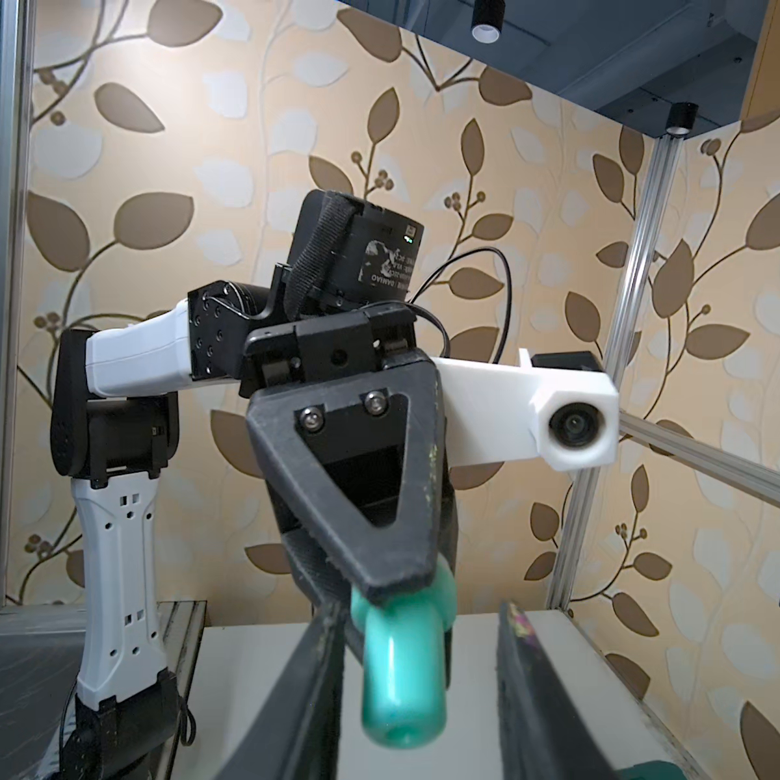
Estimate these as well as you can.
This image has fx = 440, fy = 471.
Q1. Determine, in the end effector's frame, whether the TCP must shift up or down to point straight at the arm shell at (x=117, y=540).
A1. Move down.

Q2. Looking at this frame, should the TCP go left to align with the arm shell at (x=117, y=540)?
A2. yep

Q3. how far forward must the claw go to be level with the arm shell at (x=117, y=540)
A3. About 24.7 centimetres, forward only.

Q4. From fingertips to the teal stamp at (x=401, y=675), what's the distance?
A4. roughly 0.9 centimetres

